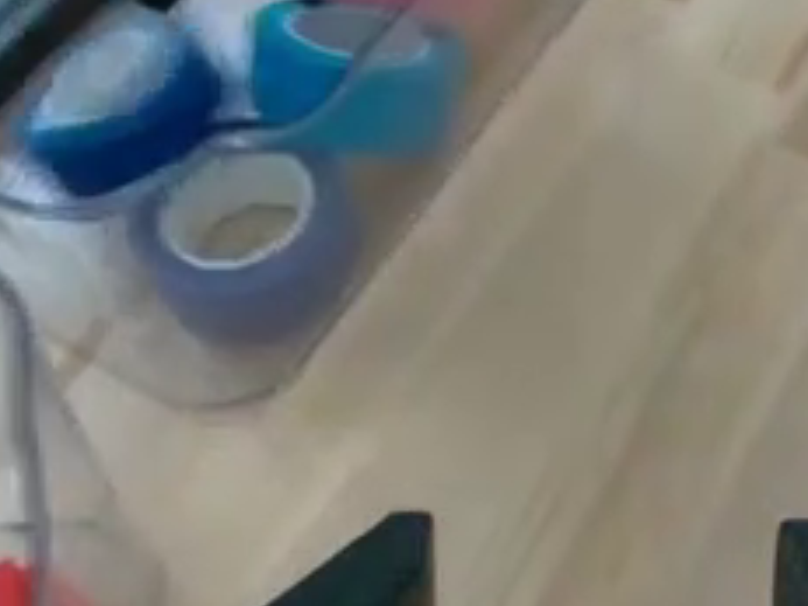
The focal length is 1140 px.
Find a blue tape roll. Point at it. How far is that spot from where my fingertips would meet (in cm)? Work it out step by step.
Where the fingertips would meet: pixel (614, 591), depth ≈ 11.0 cm
Blue tape roll: pixel (386, 120), depth ≈ 32.9 cm
Ahead = object depth − fingertip depth = 32.9 − 11.0 = 21.9 cm
Right of the fingertips ≈ -4.6 cm
Down from the fingertips ≈ -9.8 cm
Straight-line distance = √(ahead² + right² + down²) = √(21.9² + (-4.6)² + (-9.8)²) = 24.4 cm
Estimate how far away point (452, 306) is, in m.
0.34
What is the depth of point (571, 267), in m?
0.34
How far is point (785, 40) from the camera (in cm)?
37.9
